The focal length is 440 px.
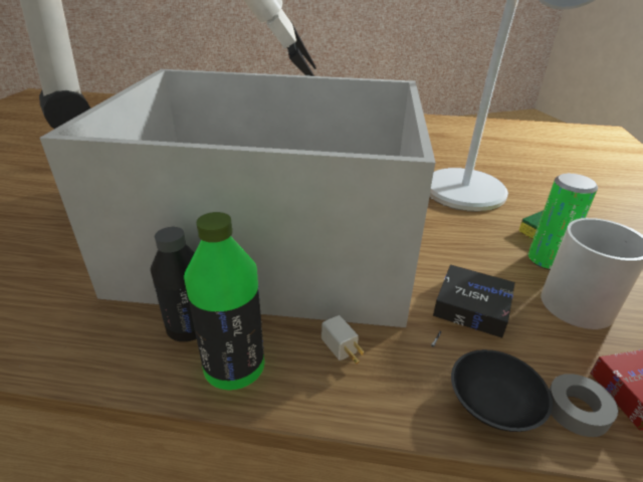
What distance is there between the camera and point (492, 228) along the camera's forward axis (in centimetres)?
73.2

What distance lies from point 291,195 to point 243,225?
0.069 meters

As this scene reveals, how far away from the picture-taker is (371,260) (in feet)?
1.599

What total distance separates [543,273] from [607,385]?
0.661ft

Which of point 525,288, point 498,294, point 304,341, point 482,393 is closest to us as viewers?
point 482,393

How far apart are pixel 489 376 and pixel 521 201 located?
0.446m

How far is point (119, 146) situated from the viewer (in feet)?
1.452

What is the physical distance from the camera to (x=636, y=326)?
0.547 m

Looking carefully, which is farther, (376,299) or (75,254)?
(75,254)

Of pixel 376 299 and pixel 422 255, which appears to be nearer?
pixel 376 299

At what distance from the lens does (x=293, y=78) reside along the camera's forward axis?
67.0 centimetres

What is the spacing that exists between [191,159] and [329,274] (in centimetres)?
19.7

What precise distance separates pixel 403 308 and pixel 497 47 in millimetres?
441

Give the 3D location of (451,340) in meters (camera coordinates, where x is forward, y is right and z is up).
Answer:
(0.522, 0.156, -0.120)

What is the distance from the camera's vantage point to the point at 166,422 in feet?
1.446

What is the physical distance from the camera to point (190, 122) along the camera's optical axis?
0.728 meters

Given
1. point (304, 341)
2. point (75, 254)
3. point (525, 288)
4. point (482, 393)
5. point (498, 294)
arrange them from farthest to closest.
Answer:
point (75, 254)
point (525, 288)
point (498, 294)
point (304, 341)
point (482, 393)

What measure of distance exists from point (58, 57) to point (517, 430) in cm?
75.2

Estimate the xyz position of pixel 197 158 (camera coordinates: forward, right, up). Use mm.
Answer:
(440, -125, 84)

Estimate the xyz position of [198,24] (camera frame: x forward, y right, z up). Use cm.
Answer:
(248.7, -70.1, 123.4)

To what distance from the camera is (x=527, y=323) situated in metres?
0.548

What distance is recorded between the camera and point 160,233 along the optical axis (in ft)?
1.510
